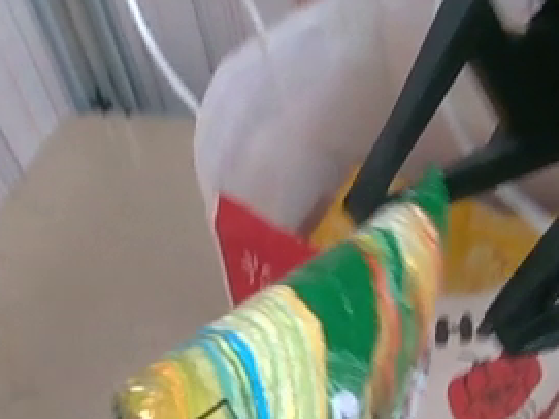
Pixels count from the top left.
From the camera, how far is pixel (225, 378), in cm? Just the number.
9.2
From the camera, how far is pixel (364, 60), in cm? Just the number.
48.9
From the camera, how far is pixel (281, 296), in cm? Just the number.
11.3
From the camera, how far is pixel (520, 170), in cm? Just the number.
26.2
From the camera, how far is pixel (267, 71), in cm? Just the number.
45.7
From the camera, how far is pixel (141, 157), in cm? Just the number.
81.3
